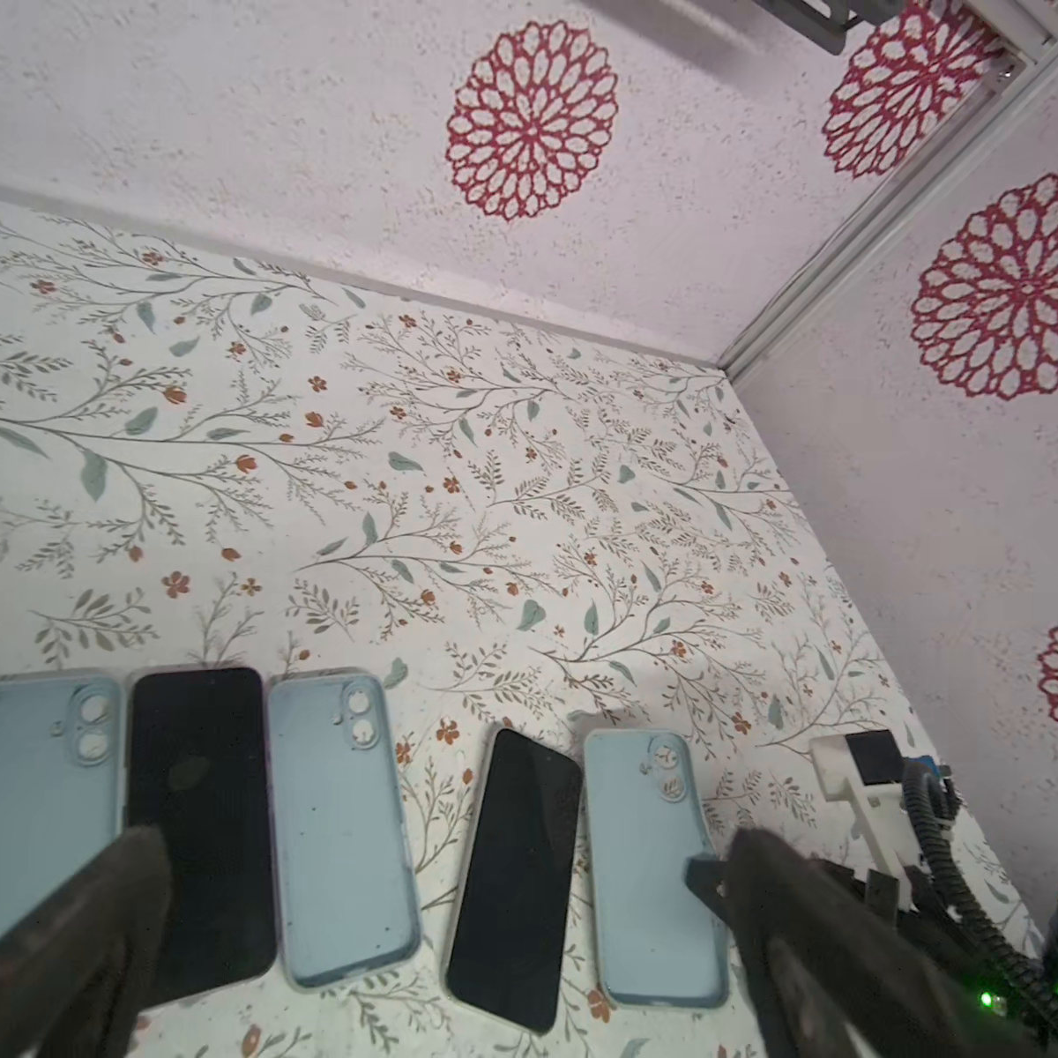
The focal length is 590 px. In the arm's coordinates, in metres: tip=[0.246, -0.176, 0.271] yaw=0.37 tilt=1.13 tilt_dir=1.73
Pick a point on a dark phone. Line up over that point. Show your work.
Dark phone: at (194, 740)
Going straight down, the gripper lands at: (226, 947)
Offset right in the picture ≈ -0.035 m
Offset up in the picture ≈ 0.090 m
Picture right, in the arm's axes = (cos(yaw), sin(yaw)) = (cos(0.37), sin(0.37)) = (0.932, 0.362)
Picture up, in the arm's axes = (-sin(yaw), cos(yaw)) = (-0.362, 0.932)
Move = offset right × picture right + offset up × picture up = -0.035 × (0.932, 0.362) + 0.090 × (-0.362, 0.932) = (-0.065, 0.071) m
New position = tip + move = (0.246, -0.176) + (-0.065, 0.071) = (0.181, -0.105) m
Distance to move = √((-0.065)² + 0.071²) = 0.096 m
Lined up before moving (within 0.02 m)? 0.096 ≥ 0.02, so no
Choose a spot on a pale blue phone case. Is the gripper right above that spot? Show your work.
Pale blue phone case: at (30, 813)
Going straight down, the gripper lands at: (226, 947)
Offset right in the picture ≈ -0.100 m
Offset up in the picture ≈ 0.051 m
Picture right, in the arm's axes = (cos(yaw), sin(yaw)) = (cos(0.37), sin(0.37)) = (0.932, 0.362)
Picture up, in the arm's axes = (-sin(yaw), cos(yaw)) = (-0.362, 0.932)
Move = offset right × picture right + offset up × picture up = -0.100 × (0.932, 0.362) + 0.051 × (-0.362, 0.932) = (-0.112, 0.011) m
New position = tip + move = (0.246, -0.176) + (-0.112, 0.011) = (0.134, -0.165) m
Distance to move = √((-0.112)² + 0.011²) = 0.113 m
Lined up (within 0.02 m)? 0.113 ≥ 0.02, so no
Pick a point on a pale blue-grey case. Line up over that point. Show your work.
Pale blue-grey case: at (659, 931)
Going straight down, the gripper lands at: (226, 947)
Offset right in the picture ≈ 0.270 m
Offset up in the picture ≈ 0.009 m
Picture right, in the arm's axes = (cos(yaw), sin(yaw)) = (cos(0.37), sin(0.37)) = (0.932, 0.362)
Picture up, in the arm's axes = (-sin(yaw), cos(yaw)) = (-0.362, 0.932)
Move = offset right × picture right + offset up × picture up = 0.270 × (0.932, 0.362) + 0.009 × (-0.362, 0.932) = (0.248, 0.106) m
New position = tip + move = (0.246, -0.176) + (0.248, 0.106) = (0.494, -0.070) m
Distance to move = √(0.248² + 0.106²) = 0.270 m
Lined up before moving (within 0.02 m)? 0.270 ≥ 0.02, so no
